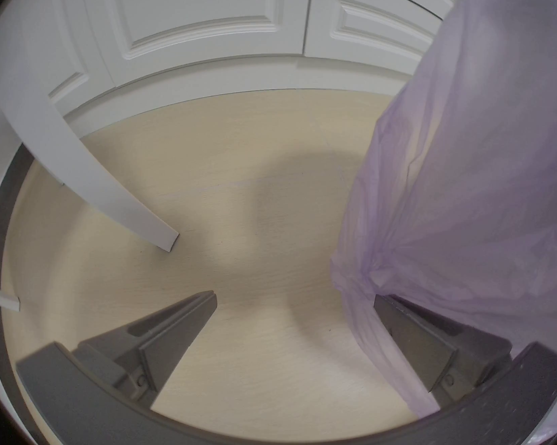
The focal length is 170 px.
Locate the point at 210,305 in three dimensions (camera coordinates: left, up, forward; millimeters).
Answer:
(40, -48, 95)

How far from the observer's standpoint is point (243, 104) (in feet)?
1.032

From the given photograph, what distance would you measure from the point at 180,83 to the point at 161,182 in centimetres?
24.0

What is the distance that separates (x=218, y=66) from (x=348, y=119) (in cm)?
29.2

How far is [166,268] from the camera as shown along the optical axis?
0.609 feet

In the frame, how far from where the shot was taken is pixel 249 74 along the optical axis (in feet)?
0.977

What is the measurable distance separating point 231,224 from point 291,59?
35.8 cm

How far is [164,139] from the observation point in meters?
0.273

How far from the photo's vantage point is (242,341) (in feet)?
0.520

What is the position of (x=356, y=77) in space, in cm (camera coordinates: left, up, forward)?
(-18.9, 36.1, 32.2)

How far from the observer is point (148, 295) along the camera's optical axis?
0.564ft

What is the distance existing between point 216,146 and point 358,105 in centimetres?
33.4

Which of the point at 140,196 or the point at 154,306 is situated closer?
the point at 154,306

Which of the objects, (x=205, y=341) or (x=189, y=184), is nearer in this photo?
(x=205, y=341)

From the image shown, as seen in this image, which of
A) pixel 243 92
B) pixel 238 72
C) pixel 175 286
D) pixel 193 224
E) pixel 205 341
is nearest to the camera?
pixel 205 341

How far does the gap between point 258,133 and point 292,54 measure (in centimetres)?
19.8

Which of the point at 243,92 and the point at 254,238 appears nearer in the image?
the point at 254,238

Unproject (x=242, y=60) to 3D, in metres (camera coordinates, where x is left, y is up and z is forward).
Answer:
(0.081, 0.324, 0.266)

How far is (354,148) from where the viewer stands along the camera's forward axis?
0.887ft

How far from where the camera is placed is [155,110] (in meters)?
0.314

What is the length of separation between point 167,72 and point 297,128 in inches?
11.75

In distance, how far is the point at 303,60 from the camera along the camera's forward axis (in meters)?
0.279

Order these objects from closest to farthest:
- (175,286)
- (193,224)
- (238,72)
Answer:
1. (175,286)
2. (193,224)
3. (238,72)
